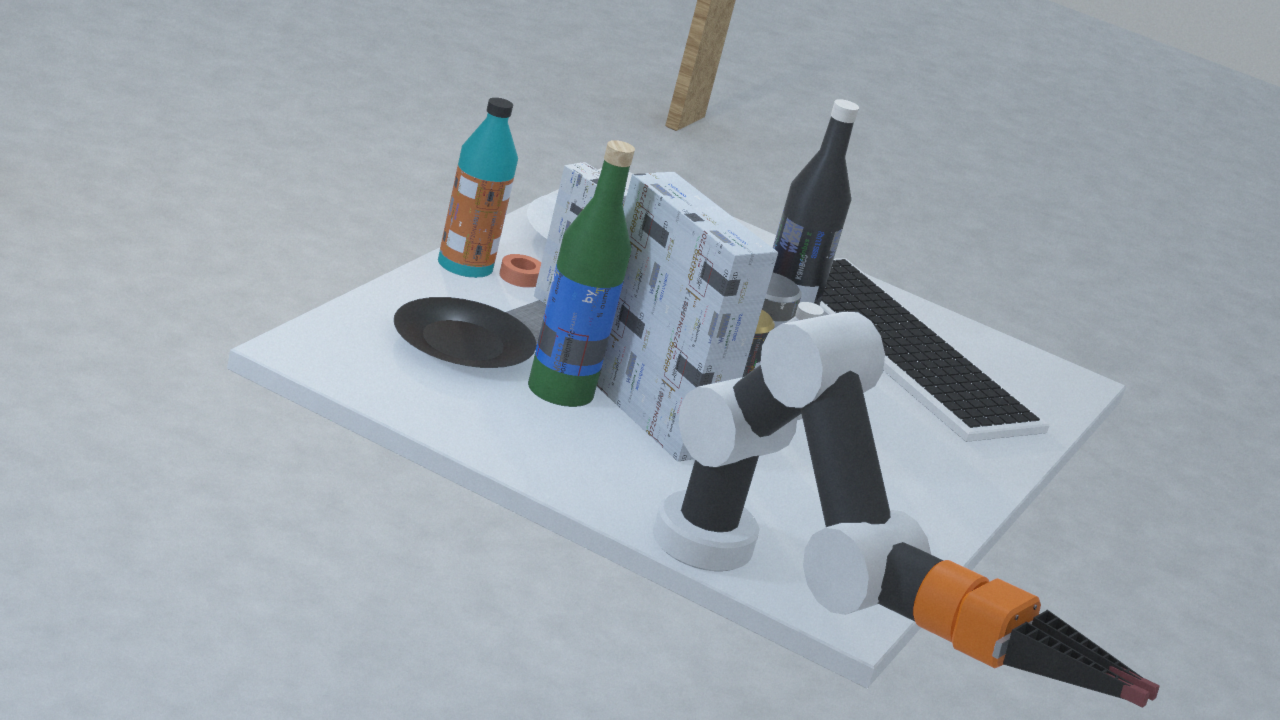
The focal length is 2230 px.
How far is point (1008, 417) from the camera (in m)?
2.675
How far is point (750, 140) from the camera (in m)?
5.301
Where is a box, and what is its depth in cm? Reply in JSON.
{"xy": [681, 303], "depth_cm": 238.8}
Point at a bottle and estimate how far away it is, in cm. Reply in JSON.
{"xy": [585, 290], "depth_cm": 241.2}
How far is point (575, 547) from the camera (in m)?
3.522
